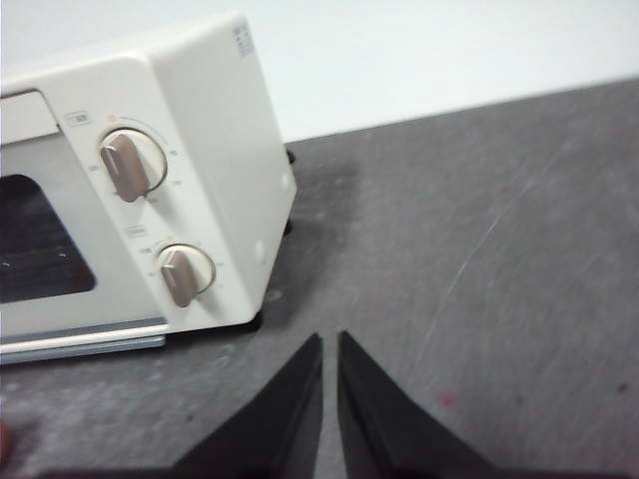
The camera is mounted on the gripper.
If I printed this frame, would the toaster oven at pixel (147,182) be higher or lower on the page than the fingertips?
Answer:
In the frame, the toaster oven at pixel (147,182) appears higher than the fingertips.
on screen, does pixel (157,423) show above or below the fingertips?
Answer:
Pixel (157,423) appears below the fingertips in the camera image.
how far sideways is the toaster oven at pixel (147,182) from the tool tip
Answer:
Just about 4.0 in left.
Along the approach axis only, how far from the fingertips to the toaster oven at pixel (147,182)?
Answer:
5.6 in.
